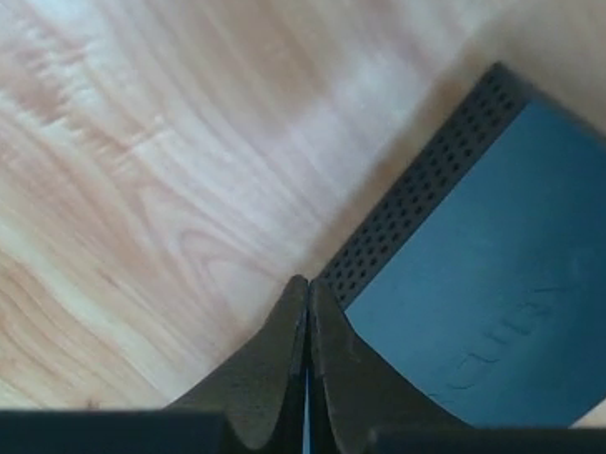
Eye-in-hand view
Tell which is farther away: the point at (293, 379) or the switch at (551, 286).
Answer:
The switch at (551, 286).
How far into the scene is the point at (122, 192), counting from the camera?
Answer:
0.185 metres.
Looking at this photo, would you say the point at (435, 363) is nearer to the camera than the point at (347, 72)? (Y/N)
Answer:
N.
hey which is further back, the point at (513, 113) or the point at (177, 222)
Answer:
The point at (177, 222).
